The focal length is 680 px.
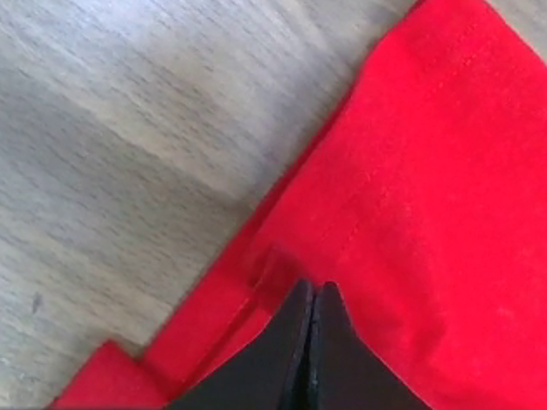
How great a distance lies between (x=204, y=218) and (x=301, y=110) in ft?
0.127

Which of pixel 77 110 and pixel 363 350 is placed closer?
pixel 363 350

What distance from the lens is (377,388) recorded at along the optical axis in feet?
0.284

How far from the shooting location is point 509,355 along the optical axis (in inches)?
7.90

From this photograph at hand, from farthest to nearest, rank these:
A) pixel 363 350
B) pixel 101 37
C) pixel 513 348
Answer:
1. pixel 513 348
2. pixel 101 37
3. pixel 363 350

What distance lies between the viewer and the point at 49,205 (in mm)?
177

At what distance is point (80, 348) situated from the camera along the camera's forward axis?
185 mm

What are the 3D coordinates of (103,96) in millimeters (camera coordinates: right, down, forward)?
(-42, -27, 175)

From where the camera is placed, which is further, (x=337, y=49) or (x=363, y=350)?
(x=337, y=49)

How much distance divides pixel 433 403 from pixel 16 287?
0.399 feet

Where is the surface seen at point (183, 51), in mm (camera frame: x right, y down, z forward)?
(-23, -39, 176)

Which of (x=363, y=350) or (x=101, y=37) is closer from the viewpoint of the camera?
(x=363, y=350)

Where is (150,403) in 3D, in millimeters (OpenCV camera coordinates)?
(-32, 53, 183)

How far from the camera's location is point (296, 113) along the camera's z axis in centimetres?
18.3

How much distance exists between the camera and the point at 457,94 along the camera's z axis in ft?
0.607

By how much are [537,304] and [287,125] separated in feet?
0.306

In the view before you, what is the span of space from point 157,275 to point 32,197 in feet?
0.121

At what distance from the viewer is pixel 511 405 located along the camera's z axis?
20.4 centimetres

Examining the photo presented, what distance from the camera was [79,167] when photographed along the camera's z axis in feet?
0.580

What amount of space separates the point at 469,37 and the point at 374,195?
5.1cm

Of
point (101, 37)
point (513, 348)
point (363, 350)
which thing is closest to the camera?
point (363, 350)

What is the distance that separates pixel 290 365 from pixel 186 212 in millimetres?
92

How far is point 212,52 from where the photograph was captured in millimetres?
177
